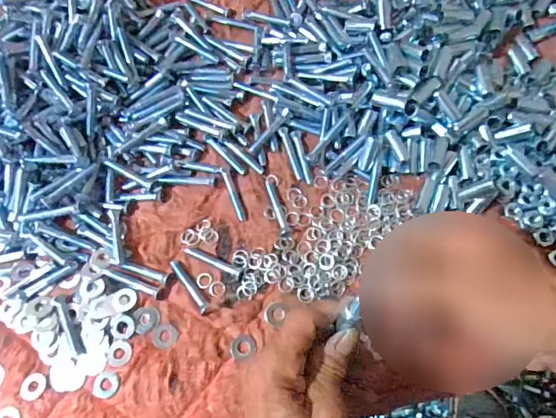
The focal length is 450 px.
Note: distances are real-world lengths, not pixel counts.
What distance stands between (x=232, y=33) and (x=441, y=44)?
8.67 inches

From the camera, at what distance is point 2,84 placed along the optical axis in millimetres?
424

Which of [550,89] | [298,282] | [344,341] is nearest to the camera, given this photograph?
[344,341]

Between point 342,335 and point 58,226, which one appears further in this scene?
point 58,226

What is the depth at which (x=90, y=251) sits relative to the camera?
0.426 metres

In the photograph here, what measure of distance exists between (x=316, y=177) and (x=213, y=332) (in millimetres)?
174

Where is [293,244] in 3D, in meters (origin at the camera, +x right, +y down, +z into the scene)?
(0.015, 0.033, 0.420)

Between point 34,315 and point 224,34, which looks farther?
point 224,34

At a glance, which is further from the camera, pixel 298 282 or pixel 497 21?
pixel 497 21

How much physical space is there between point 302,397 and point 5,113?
37.2 centimetres

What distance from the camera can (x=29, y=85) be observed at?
0.438 m

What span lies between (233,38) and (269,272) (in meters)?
0.263

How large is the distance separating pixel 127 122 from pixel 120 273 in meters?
0.152

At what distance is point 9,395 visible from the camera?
1.263 ft

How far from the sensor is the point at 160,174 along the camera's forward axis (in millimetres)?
439

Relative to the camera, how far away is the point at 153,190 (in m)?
0.434

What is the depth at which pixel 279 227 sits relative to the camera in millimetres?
424

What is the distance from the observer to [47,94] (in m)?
0.448

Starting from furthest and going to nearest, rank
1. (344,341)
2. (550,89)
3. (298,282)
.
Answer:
(550,89) > (298,282) > (344,341)

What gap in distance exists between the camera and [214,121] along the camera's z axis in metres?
0.448

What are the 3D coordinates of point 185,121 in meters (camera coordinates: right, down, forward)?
(-0.093, -0.087, 0.452)

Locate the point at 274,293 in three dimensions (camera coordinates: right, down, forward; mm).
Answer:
(-3, 75, 403)

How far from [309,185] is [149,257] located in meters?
0.166
